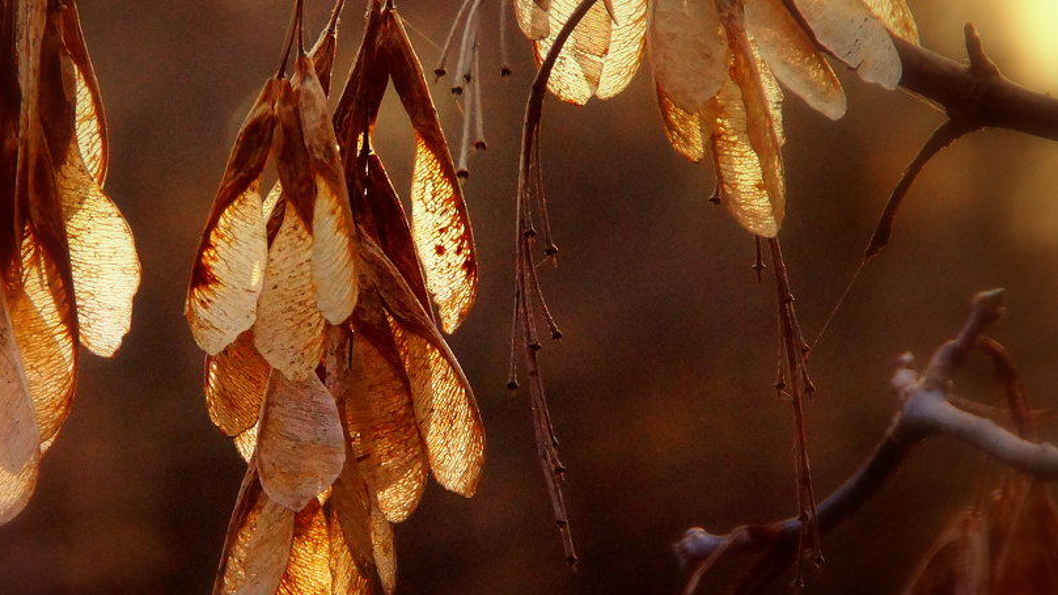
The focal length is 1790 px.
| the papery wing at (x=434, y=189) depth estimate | 23cm |
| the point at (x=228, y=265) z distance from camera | 20cm |
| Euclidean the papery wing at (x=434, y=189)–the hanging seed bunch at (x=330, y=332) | 3cm |
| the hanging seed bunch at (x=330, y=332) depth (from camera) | 20cm |
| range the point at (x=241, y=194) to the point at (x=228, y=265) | 1cm |
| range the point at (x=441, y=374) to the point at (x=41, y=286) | 5cm |
